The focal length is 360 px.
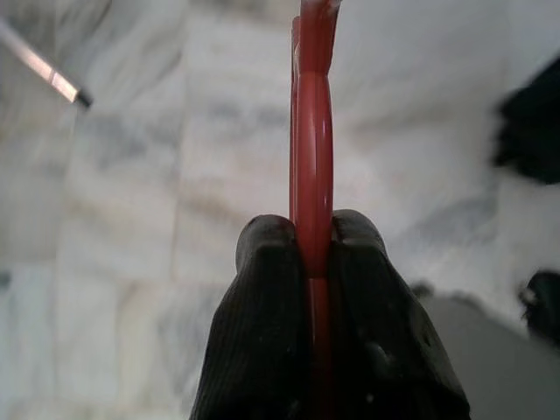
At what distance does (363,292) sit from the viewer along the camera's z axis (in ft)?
0.202

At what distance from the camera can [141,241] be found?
731mm

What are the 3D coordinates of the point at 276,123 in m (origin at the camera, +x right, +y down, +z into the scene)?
(-0.012, -0.170, 0.695)

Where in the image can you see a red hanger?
(313, 132)

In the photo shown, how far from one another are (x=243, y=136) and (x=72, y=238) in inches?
17.24

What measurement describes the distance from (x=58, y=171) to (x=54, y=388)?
1.521 feet

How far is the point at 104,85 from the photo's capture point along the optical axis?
793 millimetres

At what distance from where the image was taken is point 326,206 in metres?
0.078

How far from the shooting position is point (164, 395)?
0.682 m

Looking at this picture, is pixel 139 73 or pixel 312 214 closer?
pixel 312 214

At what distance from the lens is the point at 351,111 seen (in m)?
0.674

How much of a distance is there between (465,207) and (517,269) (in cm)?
12.9

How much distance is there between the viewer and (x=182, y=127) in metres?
0.738

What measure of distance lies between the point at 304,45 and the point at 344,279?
54mm

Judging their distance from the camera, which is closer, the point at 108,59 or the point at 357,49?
the point at 357,49

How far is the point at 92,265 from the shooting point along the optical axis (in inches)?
29.83

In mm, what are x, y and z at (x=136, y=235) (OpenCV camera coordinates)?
(-298, 50, 735)
